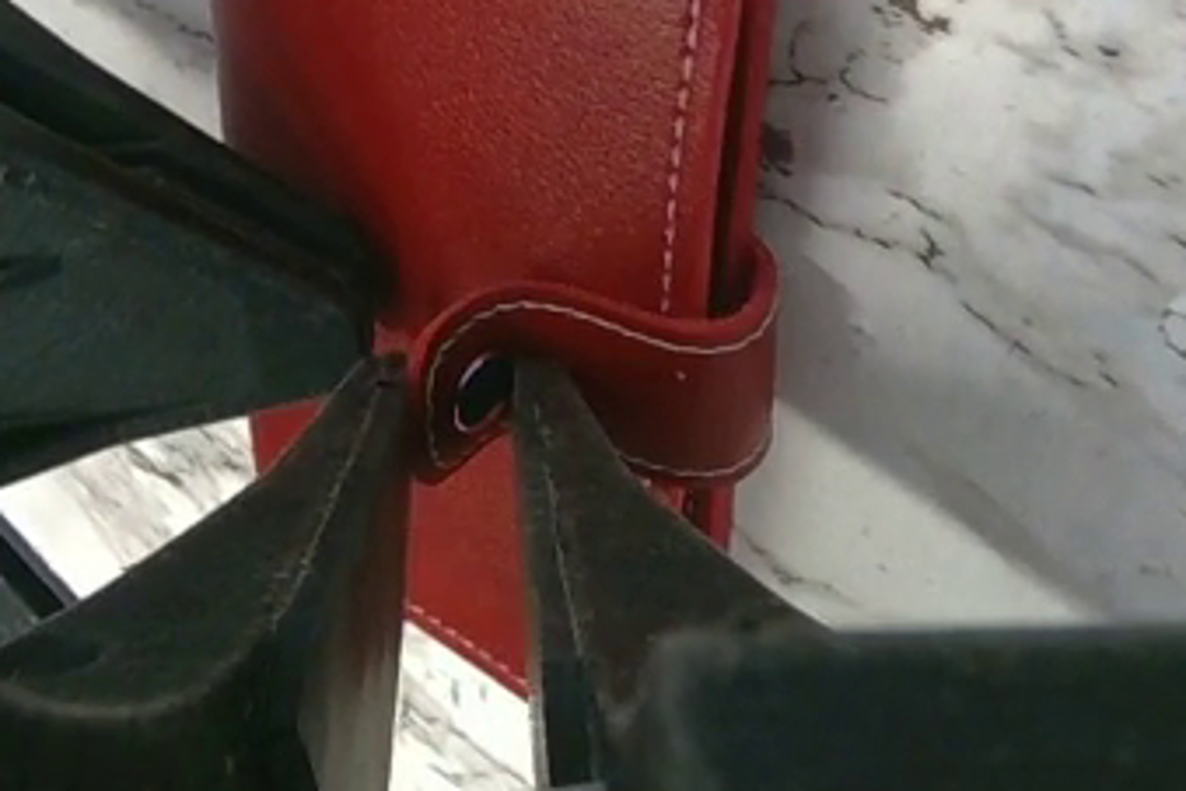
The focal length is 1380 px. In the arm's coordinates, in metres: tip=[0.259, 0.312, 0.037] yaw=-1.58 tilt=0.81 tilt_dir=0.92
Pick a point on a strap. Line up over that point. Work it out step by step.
Strap: at (669, 376)
Going straight down, the gripper lands at: (468, 389)
Offset right in the image ≈ 0.022 m
Offset up in the image ≈ 0.007 m
Image right, in the arm's axes = (cos(yaw), sin(yaw)) = (cos(-1.58), sin(-1.58)) = (-0.009, -1.000)
Image up, in the arm's axes = (-sin(yaw), cos(yaw)) = (1.000, -0.009)
Move = offset right × image right + offset up × image up = 0.022 × (-0.009, -1.000) + 0.007 × (1.000, -0.009) = (0.007, -0.022) m
Goal = tip + move = (0.259, 0.312) + (0.007, -0.022) = (0.266, 0.290) m
Distance to move = √(0.007² + (-0.022)²) = 0.023 m
Lined up already (within 0.02 m)? 0.023 ≥ 0.02, so no
